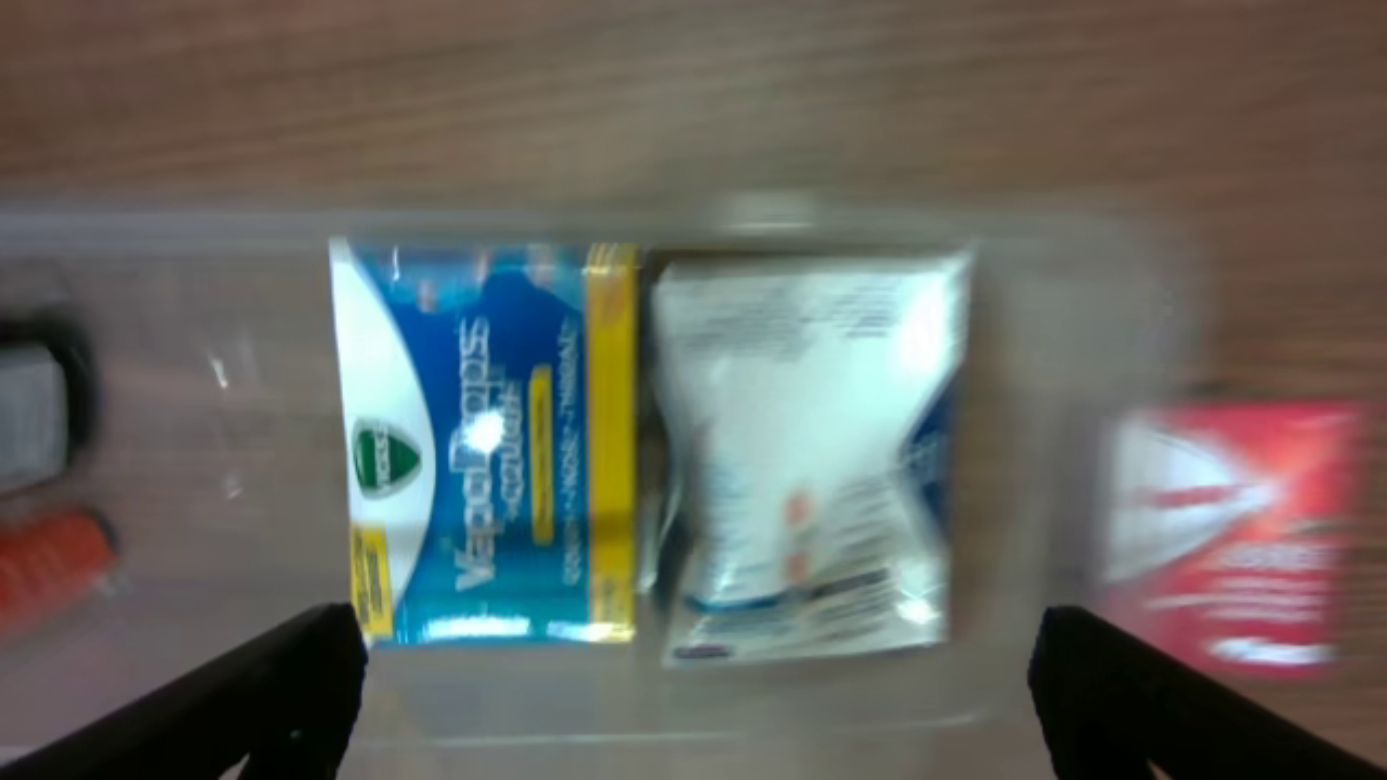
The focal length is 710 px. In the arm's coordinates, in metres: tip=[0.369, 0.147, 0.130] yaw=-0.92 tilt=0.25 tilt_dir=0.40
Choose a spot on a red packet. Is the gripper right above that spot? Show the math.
Red packet: at (1229, 523)
Going straight down, the gripper lands at: (665, 437)
Gap right in the image ~ 0.168 m
Gap up in the image ~ -0.026 m
Image right, in the arm's axes = (cos(yaw), sin(yaw)) = (cos(-0.92), sin(-0.92)) = (0.606, -0.796)
Image up, in the arm's axes = (-sin(yaw), cos(yaw)) = (0.796, 0.606)
Move = gap right * image right + gap up * image up = 0.168 * (0.606, -0.796) + (-0.026) * (0.796, 0.606) = (0.081, -0.149) m
Goal = tip + move = (0.369, 0.147) + (0.081, -0.149) = (0.450, -0.002) m
Distance to move = sqrt(0.081**2 + (-0.149)**2) = 0.170 m
Lined up (within 0.02 m)? 0.170 >= 0.02, so no
